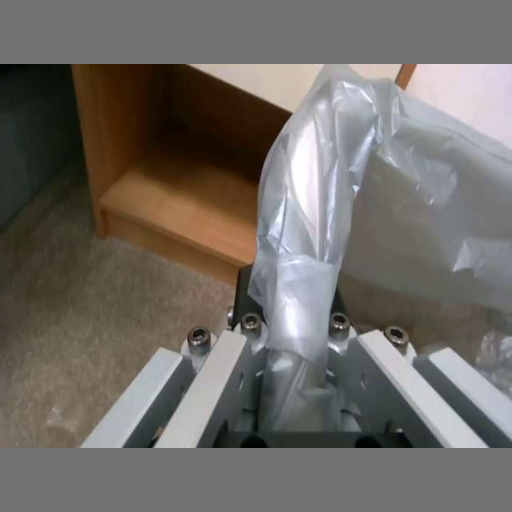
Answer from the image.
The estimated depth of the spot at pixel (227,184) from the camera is 0.562 m.
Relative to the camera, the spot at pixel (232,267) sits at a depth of 0.485 m.
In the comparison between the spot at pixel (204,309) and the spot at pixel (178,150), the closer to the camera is the spot at pixel (204,309).
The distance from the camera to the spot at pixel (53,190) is 0.518 m.
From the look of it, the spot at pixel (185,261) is 0.502 m from the camera.
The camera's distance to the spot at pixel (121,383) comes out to 0.386 m.
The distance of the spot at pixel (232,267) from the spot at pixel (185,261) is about 0.092 m.
